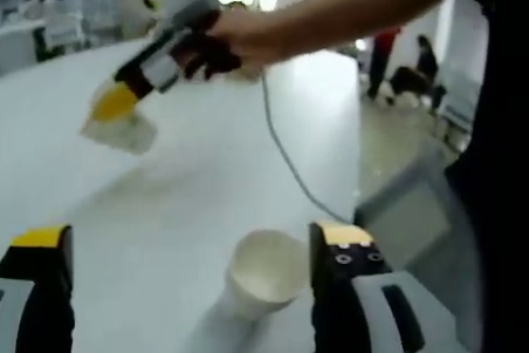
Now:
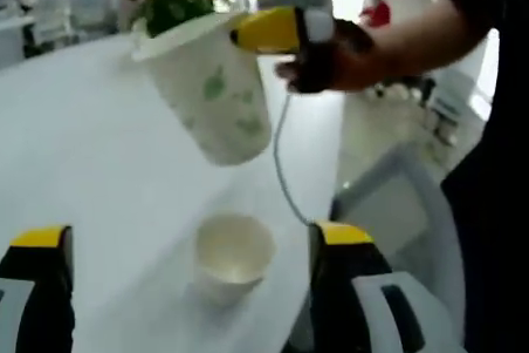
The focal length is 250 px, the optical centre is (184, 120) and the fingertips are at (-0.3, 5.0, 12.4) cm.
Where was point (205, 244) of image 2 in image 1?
[240, 262]
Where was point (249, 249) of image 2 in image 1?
[286, 267]
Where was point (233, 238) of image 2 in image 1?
[269, 256]
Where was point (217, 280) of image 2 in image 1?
[250, 298]
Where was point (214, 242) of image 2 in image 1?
[249, 259]
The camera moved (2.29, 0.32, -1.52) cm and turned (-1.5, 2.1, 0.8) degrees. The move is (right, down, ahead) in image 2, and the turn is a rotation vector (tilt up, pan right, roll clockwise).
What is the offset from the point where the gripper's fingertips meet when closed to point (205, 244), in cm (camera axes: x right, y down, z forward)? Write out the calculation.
Same point in image 1: (240, 262)
Lens distortion: too large to triangulate
Depth ≈ 19.9 cm
Right of the camera ≈ 1.8 cm
Down from the camera ≈ 10.8 cm
From the fingertips = (right, down, depth) − fingertips = (1.8, 10.8, 19.9) − (-0.3, 5.0, 12.4) = (2.1, 5.8, 7.5) cm
Is that point where the fingertips would close? no
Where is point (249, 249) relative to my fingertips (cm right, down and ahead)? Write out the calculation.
Same point in image 1: (286, 267)
Lens distortion: too large to triangulate
Depth ≈ 19.7 cm
Right of the camera ≈ 5.8 cm
Down from the camera ≈ 11.5 cm
From the fingertips = (right, down, depth) − fingertips = (5.8, 11.5, 19.7) − (-0.3, 5.0, 12.4) = (6.1, 6.5, 7.3) cm
Is that point where the fingertips would close? no
